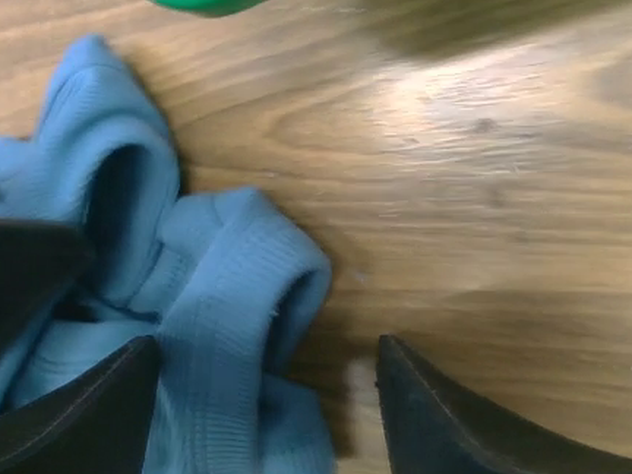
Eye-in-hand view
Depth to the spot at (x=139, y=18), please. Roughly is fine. approximately 7 inches
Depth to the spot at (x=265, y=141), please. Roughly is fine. approximately 6 inches
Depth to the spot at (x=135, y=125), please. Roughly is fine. approximately 6 inches
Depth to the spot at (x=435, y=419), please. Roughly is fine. approximately 4 inches
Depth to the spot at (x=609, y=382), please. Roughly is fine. approximately 5 inches
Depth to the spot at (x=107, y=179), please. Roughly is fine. approximately 7 inches
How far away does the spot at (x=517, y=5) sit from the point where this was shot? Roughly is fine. approximately 5 inches
